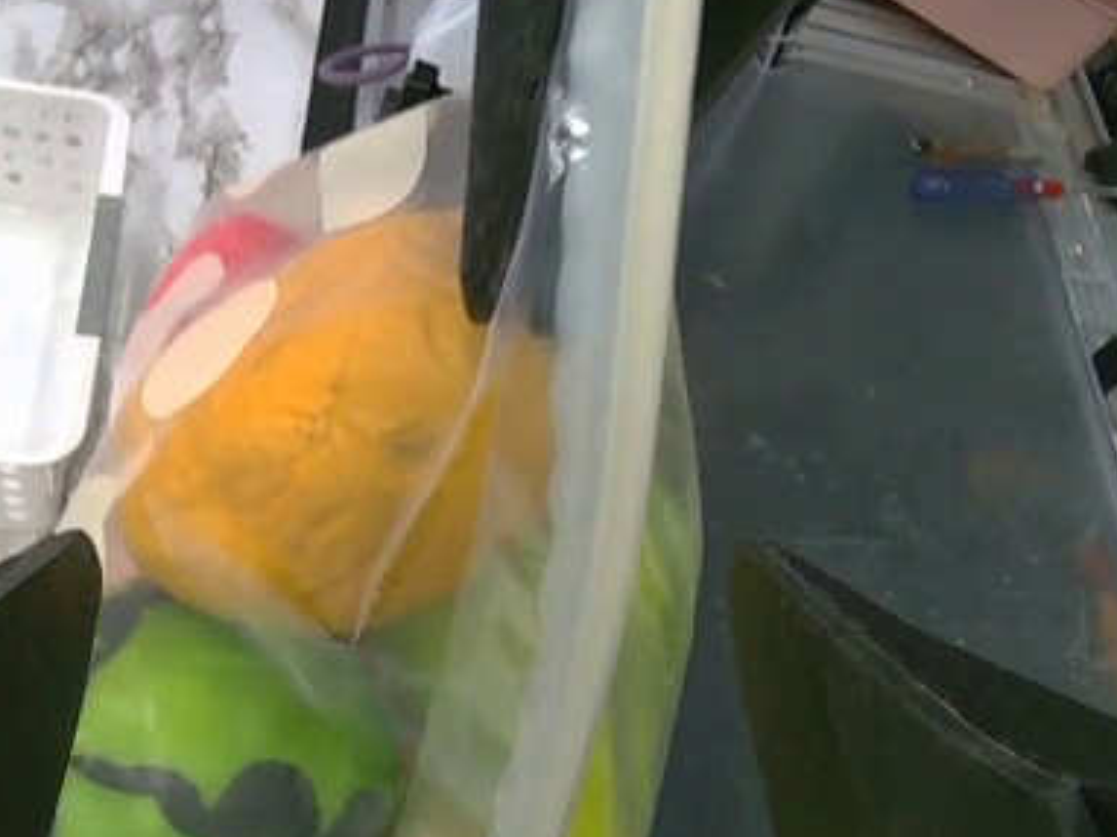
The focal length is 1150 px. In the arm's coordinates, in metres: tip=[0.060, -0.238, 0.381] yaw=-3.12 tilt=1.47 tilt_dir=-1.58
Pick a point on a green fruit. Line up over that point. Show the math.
Green fruit: at (229, 800)
Where the gripper would land: (392, 605)
Error right in the picture ≈ -0.018 m
Error up in the picture ≈ -0.021 m
Picture right, in the arm's axes = (cos(yaw), sin(yaw)) = (cos(-3.12), sin(-3.12)) = (-1.000, -0.022)
Picture up, in the arm's axes = (-sin(yaw), cos(yaw)) = (0.022, -1.000)
Move = error right * picture right + error up * picture up = -0.018 * (-1.000, -0.022) + (-0.021) * (0.022, -1.000) = (0.018, 0.021) m
Target = tip + move = (0.060, -0.238) + (0.018, 0.021) = (0.078, -0.217) m
Distance to move = sqrt(0.018^2 + 0.021^2) = 0.028 m
Already lined up (within 0.02 m)? 0.028 >= 0.02, so no
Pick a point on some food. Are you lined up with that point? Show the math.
Food: at (314, 440)
Where the gripper would land: (392, 605)
Error right in the picture ≈ -0.013 m
Error up in the picture ≈ 0.020 m
Picture right, in the arm's axes = (cos(yaw), sin(yaw)) = (cos(-3.12), sin(-3.12)) = (-1.000, -0.022)
Picture up, in the arm's axes = (-sin(yaw), cos(yaw)) = (0.022, -1.000)
Move = error right * picture right + error up * picture up = -0.013 * (-1.000, -0.022) + 0.020 * (0.022, -1.000) = (0.013, -0.020) m
Target = tip + move = (0.060, -0.238) + (0.013, -0.020) = (0.073, -0.258) m
Distance to move = sqrt(0.013^2 + (-0.020)^2) = 0.024 m
Lined up (within 0.02 m)? 0.024 >= 0.02, so no
